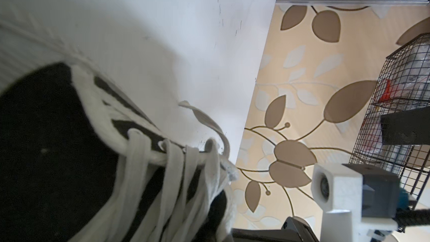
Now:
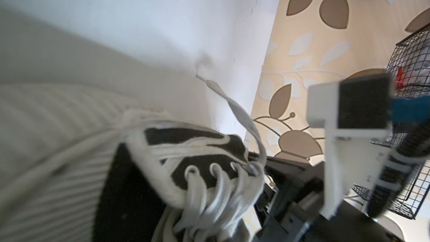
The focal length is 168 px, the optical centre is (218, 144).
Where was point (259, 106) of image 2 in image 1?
[255, 116]
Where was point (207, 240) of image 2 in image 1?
moved
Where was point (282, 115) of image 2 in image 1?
[278, 125]
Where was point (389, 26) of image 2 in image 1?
[380, 40]
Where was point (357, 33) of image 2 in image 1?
[349, 46]
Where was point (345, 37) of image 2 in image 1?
[338, 50]
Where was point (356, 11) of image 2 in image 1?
[347, 26]
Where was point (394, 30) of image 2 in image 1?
[385, 43]
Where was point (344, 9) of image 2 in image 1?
[336, 24]
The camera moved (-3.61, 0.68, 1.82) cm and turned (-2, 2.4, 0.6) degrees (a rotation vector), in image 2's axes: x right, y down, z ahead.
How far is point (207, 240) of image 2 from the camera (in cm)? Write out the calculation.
Same point in image 1: it moved, so can't triangulate
Depth by eye: about 8.3 cm
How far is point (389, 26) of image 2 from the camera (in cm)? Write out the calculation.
Same point in image 1: (380, 40)
Lens distortion: small, but non-square pixels can throw off triangulation
Depth by eye: about 44.2 cm
